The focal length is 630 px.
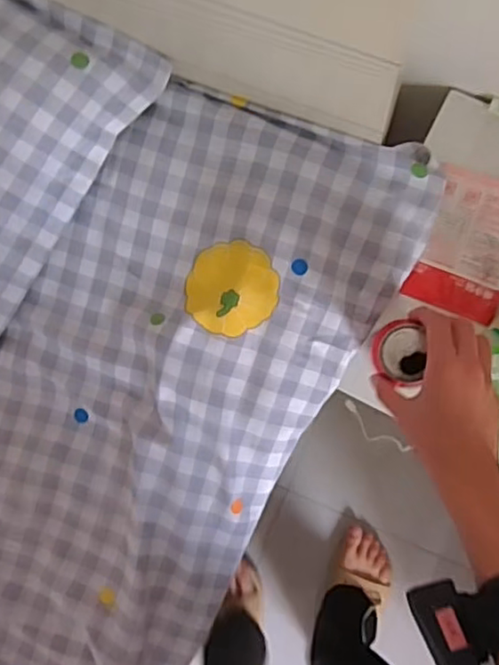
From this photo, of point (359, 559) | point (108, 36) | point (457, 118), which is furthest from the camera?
point (359, 559)

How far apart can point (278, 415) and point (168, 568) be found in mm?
208

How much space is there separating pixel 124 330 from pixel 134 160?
18.3 centimetres

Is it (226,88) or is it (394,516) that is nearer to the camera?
(226,88)

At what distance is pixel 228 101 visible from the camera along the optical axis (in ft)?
2.155

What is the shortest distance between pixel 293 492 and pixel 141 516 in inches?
22.03

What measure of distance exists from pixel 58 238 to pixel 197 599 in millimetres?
423

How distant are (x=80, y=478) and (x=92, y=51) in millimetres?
447

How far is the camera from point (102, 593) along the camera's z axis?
2.301ft

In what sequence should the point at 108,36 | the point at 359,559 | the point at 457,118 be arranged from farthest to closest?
the point at 359,559
the point at 457,118
the point at 108,36

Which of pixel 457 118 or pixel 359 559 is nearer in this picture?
pixel 457 118

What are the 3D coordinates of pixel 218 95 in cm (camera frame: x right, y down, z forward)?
(-3.3, -25.3, 66.0)

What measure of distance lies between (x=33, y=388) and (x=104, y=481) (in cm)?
12.9

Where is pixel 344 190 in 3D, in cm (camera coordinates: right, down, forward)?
(9.7, -14.5, 63.2)

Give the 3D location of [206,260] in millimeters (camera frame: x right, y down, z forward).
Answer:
(-45, -75, 657)

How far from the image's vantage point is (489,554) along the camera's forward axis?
0.441m

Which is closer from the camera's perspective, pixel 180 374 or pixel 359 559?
pixel 180 374

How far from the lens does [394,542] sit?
113.5 centimetres

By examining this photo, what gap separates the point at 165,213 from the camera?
66.9cm

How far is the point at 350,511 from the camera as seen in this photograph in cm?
116.8

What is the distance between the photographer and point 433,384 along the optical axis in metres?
0.514

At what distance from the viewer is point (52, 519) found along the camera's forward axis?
706 millimetres

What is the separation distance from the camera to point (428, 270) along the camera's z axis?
683 mm
